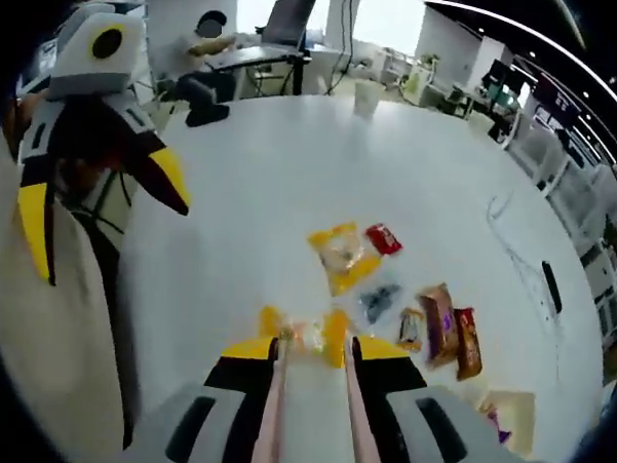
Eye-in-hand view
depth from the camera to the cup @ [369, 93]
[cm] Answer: 42.6 centimeters
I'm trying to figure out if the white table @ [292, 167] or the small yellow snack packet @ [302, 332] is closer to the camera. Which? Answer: The small yellow snack packet
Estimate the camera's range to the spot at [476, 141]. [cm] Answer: 54.2 centimeters
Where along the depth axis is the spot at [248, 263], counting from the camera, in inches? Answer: 8.3 inches
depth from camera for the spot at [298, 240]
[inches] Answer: 9.1 inches
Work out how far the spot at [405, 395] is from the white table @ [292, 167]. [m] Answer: 0.299 meters
